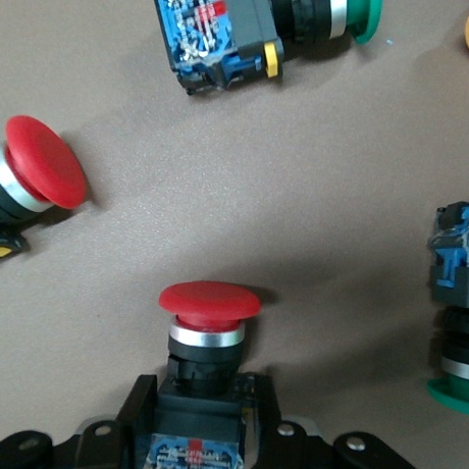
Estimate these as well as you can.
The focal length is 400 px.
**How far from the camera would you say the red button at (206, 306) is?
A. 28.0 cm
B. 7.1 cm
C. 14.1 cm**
C. 14.1 cm

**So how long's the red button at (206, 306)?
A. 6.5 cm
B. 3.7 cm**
B. 3.7 cm

